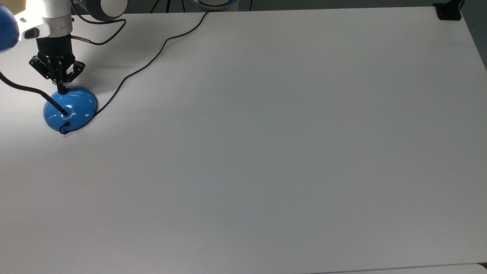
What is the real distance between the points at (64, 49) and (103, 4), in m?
0.174
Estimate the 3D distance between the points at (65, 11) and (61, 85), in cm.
21.5
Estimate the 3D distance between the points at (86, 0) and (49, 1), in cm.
7.9
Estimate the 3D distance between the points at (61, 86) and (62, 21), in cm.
19.6
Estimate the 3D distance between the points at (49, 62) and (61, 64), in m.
0.027
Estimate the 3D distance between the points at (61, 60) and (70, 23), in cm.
10.1
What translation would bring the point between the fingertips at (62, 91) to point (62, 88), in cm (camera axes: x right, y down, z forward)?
0.8, -0.4, -1.9
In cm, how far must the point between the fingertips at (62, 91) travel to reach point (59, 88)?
2.1
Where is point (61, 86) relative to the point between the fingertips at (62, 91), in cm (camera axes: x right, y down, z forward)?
0.8, -1.1, -2.4
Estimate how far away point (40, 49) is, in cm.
79.1
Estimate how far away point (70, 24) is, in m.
0.784
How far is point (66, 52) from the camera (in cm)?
81.3
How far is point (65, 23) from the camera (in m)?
0.762
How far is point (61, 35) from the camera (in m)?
0.771
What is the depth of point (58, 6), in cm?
73.0
